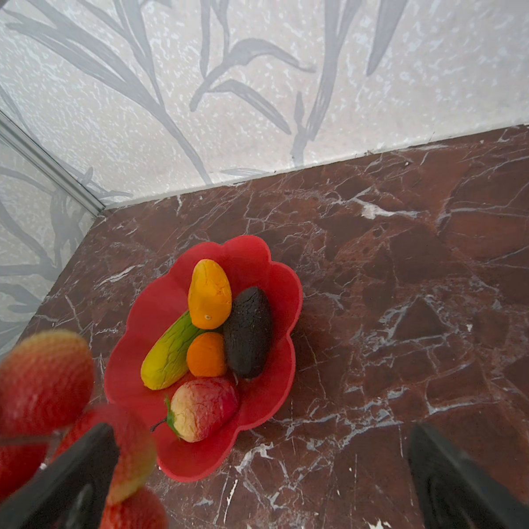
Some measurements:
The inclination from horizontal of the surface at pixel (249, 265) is 43 deg.
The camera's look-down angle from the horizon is 46 deg.
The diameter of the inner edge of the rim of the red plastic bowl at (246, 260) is 23.3 cm.
